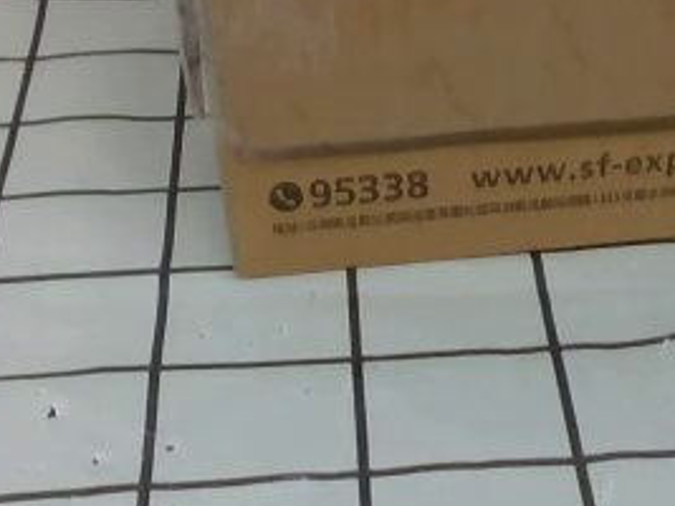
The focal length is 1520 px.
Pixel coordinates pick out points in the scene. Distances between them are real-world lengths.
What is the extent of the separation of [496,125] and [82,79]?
17.0cm

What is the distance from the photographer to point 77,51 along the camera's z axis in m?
0.510

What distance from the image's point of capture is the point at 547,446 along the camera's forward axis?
1.126ft

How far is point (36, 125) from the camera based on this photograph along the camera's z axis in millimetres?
473

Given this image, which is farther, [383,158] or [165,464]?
[383,158]

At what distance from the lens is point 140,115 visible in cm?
47.5

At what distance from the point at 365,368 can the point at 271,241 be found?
0.147ft

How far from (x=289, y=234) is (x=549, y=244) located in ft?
0.225

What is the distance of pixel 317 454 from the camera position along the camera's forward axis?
346 mm

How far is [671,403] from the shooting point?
353 mm

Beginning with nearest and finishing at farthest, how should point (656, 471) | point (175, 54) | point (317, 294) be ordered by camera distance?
1. point (656, 471)
2. point (317, 294)
3. point (175, 54)

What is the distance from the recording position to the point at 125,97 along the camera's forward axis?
0.484 meters

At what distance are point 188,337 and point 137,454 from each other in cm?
4.3

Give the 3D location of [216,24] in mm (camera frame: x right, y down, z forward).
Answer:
(-27, -51, 352)

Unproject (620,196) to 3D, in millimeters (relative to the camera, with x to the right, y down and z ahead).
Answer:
(73, -15, 393)

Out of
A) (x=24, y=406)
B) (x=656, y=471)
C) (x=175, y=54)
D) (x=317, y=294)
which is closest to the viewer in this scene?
(x=656, y=471)

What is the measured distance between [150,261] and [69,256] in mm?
22

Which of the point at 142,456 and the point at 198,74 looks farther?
the point at 198,74

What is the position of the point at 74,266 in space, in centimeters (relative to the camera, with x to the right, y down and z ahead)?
(-6.9, 0.4, 41.2)

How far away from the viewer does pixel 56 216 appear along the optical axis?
1.416 feet

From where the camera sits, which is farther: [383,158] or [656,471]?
[383,158]

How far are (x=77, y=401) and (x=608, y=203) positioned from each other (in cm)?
14.3

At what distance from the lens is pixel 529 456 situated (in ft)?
1.119
